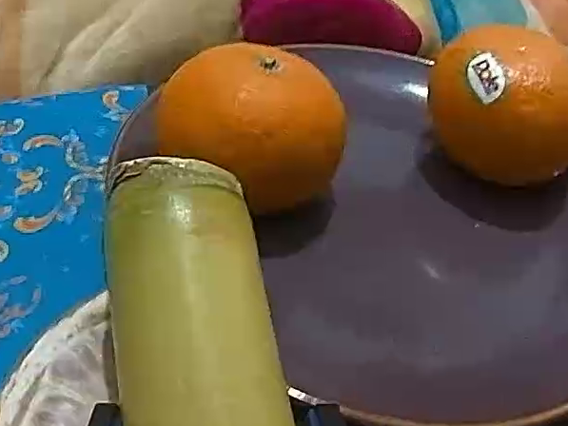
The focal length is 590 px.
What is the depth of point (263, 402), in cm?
10.5
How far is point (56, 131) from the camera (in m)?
0.229
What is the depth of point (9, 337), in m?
0.166
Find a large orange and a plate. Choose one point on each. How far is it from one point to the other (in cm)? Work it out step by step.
Large orange: at (252, 108), depth ≈ 16.7 cm
Plate: at (437, 301), depth ≈ 17.6 cm
Difference in the image plane ≈ 8.2 cm
Depth difference = 17.6 - 16.7 = 0.9 cm
Straight-line distance = sqrt(difference in the image plane^2 + depth difference^2) = sqrt(8.2^2 + 0.9^2) = 8.2 cm
